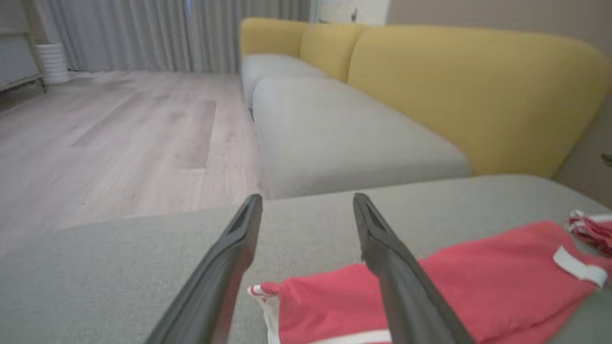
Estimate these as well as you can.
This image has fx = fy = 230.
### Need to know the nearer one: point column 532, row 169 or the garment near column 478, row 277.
The garment near column 478, row 277

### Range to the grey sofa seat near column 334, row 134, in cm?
66.2 cm

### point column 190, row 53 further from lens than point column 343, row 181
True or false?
True

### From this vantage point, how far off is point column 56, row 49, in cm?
202.6 cm

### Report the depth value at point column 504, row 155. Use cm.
65.0 cm

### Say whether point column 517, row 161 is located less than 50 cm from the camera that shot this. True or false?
False

